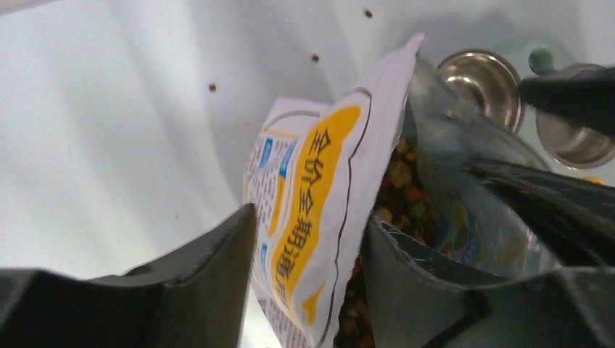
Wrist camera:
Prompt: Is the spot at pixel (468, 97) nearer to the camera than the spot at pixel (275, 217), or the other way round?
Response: The spot at pixel (275, 217) sits closer.

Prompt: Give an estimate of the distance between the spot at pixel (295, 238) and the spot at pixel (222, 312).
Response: approx 71 mm

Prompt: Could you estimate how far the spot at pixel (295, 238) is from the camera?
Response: I'd estimate 160 mm.

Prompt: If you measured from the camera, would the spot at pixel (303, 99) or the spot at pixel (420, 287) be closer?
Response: I'd say the spot at pixel (420, 287).

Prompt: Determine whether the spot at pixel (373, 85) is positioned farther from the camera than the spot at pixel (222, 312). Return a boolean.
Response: True

